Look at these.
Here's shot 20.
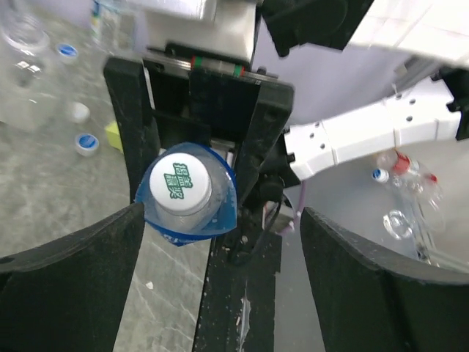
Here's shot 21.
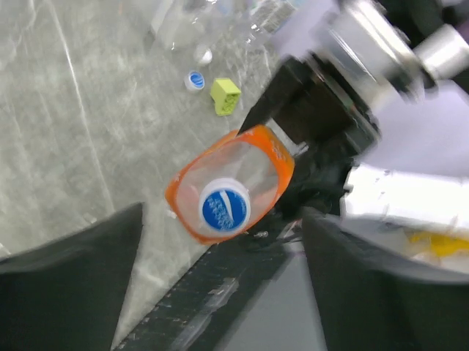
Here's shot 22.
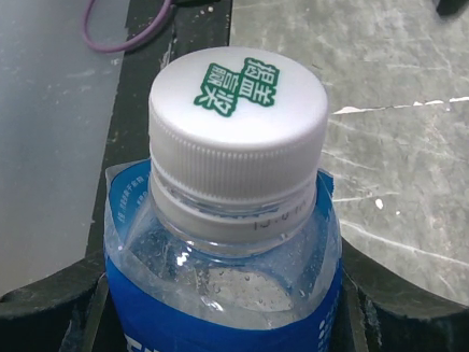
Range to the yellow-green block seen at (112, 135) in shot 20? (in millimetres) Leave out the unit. 429
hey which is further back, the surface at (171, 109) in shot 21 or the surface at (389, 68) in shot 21 surface at (171, 109) in shot 21
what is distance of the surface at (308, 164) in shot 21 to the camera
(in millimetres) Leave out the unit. 229
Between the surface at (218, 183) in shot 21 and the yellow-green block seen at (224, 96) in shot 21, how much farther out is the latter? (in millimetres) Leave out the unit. 312
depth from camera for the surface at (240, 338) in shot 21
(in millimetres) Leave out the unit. 420
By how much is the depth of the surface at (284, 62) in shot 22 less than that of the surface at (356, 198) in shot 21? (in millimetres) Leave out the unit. 318
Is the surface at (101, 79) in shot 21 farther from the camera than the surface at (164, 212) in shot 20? yes
